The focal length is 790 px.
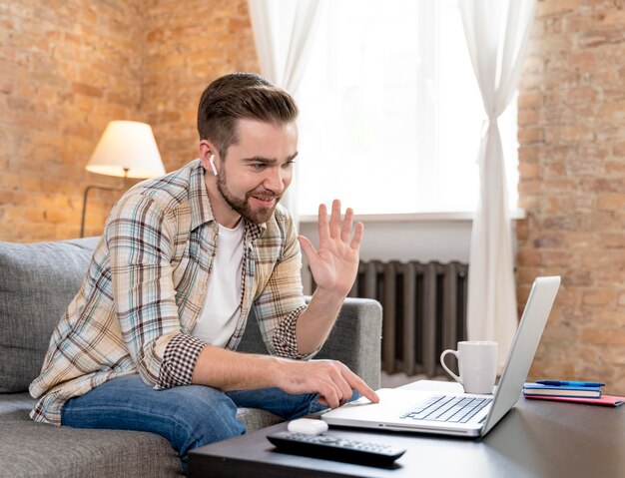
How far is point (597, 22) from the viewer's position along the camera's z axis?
351cm

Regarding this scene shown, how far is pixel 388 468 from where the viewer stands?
0.95m

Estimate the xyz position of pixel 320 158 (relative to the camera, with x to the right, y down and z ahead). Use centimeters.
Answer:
(5, -45, 435)

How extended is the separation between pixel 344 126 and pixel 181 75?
117 cm

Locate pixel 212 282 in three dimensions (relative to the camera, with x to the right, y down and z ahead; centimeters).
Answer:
(-23, 10, 181)

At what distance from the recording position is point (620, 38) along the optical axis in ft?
11.3

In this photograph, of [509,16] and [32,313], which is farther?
[509,16]

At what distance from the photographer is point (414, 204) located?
4055 mm

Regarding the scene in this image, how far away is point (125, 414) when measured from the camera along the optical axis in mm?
1547

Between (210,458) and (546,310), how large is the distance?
0.70 metres

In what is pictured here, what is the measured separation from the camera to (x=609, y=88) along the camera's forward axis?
3.47 metres

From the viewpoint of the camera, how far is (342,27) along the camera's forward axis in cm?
427

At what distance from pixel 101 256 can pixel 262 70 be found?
2715 mm

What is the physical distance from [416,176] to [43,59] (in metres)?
2.10

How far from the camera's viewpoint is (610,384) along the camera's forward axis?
11.3 ft

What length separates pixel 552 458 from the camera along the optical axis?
1.03 meters

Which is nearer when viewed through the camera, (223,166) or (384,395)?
(384,395)

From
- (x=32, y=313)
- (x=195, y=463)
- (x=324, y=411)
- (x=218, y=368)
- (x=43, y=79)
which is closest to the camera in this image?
(x=195, y=463)

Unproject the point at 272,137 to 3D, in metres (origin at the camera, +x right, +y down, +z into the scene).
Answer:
(-0.09, -0.22, 1.72)

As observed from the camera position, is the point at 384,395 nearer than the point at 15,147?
Yes

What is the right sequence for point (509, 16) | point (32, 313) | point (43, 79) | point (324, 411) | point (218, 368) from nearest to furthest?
point (324, 411) < point (218, 368) < point (32, 313) < point (509, 16) < point (43, 79)

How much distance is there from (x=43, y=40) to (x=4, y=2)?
292 mm

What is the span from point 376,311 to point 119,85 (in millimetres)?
2938
